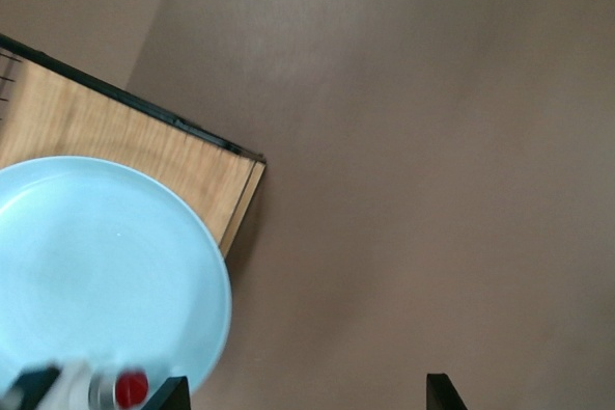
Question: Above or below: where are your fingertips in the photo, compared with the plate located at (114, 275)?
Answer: Below.

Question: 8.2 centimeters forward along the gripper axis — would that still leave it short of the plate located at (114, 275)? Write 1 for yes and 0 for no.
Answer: 1

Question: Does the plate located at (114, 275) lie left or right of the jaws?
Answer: Left.

